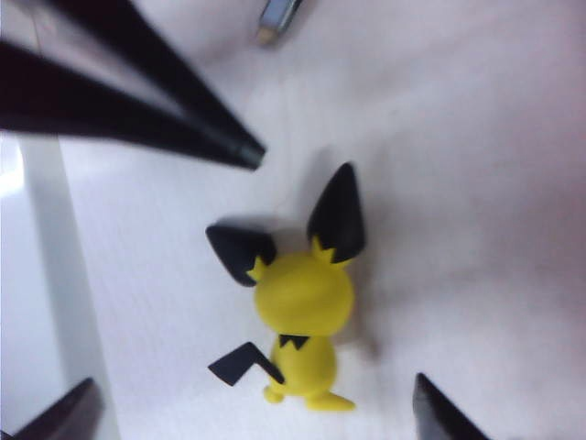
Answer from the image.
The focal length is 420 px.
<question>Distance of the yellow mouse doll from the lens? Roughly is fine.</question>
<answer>12 cm</answer>
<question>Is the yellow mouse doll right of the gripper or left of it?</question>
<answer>right</answer>
